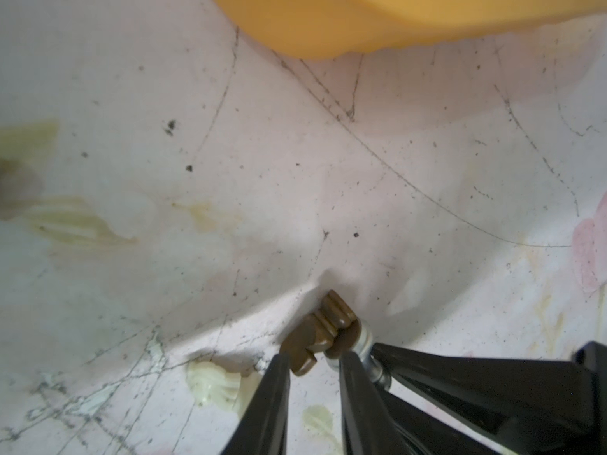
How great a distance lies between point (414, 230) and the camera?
142mm

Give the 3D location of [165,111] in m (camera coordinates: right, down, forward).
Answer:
(-0.046, -0.037, 0.090)

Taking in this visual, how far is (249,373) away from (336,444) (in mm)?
78

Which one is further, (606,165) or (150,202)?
(606,165)

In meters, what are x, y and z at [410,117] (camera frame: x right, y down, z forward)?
(0.053, -0.051, 0.126)

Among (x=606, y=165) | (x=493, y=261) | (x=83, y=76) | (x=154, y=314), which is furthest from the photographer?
(x=606, y=165)

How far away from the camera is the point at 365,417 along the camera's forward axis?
2.57 inches

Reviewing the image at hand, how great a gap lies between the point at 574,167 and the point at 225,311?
264mm

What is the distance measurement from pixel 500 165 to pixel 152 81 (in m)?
0.19

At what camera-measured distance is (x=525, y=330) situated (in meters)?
0.21

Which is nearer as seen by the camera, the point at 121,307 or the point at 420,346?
the point at 121,307

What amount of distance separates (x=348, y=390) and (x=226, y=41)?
114 millimetres

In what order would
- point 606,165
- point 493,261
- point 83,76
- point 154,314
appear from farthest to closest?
point 606,165
point 493,261
point 154,314
point 83,76

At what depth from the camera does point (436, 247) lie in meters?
0.15

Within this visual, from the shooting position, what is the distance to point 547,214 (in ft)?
0.62

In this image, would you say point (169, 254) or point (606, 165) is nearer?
point (169, 254)

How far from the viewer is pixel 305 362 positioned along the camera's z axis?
11.6 centimetres

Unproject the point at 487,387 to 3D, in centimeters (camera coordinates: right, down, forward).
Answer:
(7.0, 5.7, 9.8)

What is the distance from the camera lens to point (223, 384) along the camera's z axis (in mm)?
108

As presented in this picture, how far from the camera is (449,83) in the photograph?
130mm

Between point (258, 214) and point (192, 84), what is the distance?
4.9cm

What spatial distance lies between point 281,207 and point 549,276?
23.8cm

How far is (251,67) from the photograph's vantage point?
0.315 ft
